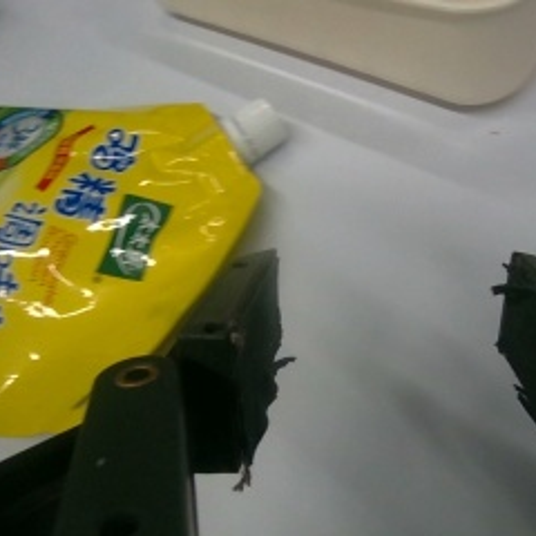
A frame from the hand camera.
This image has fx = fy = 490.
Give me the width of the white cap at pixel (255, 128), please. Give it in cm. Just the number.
2.1
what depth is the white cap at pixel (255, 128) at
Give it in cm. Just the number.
19.4
